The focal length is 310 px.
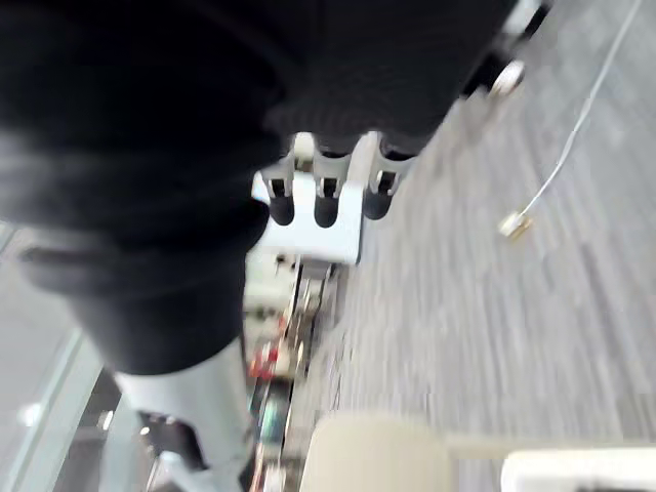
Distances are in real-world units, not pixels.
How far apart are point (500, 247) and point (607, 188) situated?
0.390 m

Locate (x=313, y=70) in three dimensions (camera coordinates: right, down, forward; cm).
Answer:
(-0.1, -2.8, 4.7)

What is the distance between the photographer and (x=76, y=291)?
0.166 feet

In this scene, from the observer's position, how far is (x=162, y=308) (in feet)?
0.184

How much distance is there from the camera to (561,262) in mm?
923

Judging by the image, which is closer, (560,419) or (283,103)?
(283,103)

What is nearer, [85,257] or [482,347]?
[85,257]

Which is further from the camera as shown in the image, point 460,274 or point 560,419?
point 460,274

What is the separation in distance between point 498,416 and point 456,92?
1270mm

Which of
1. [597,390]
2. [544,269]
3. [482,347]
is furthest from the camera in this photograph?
[482,347]

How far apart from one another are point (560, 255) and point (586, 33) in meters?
0.734

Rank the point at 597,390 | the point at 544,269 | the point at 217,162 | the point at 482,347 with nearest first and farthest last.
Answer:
1. the point at 217,162
2. the point at 597,390
3. the point at 544,269
4. the point at 482,347

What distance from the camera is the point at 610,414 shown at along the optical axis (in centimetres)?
71.6

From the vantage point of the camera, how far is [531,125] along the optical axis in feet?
3.788

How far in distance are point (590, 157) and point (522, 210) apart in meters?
0.258

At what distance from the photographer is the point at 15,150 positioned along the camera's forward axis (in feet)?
0.126

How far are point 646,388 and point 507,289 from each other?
18.92 inches

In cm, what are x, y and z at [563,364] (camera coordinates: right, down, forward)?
(67.9, 30.0, 85.8)

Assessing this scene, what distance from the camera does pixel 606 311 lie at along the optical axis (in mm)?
772

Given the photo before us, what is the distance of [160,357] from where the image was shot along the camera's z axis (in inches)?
2.40

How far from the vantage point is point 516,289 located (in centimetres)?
106.7

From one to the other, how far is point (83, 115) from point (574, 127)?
1.305m

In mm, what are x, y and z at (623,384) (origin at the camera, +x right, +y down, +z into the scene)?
(704, 297, 702)
